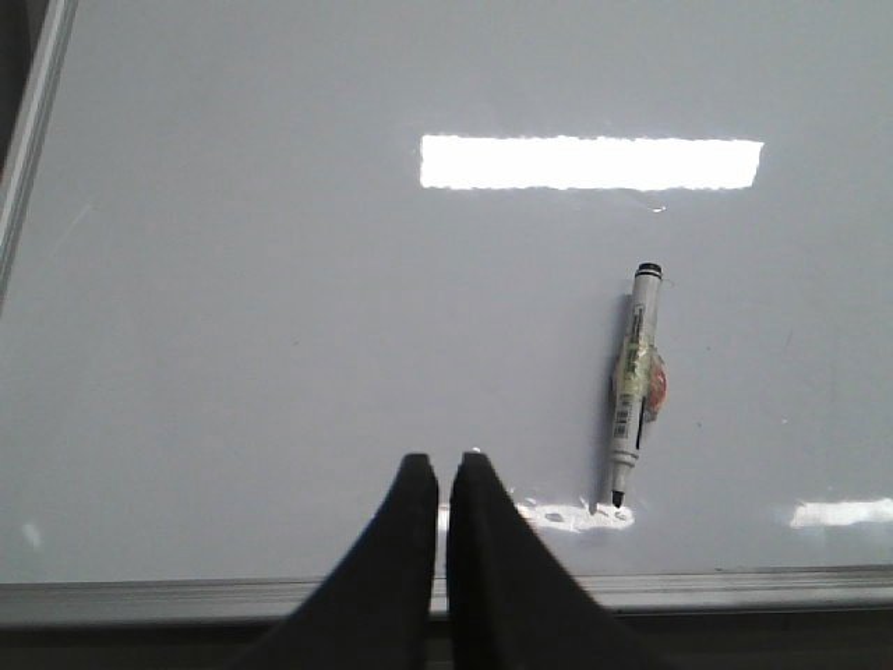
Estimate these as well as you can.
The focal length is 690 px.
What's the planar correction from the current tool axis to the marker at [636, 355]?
It's 106 millimeters to the right and 83 millimeters down in the gripper's frame.
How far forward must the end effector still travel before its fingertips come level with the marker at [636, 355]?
Something like 241 millimeters.
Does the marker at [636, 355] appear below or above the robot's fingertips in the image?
The marker at [636, 355] appears above the robot's fingertips in the image.
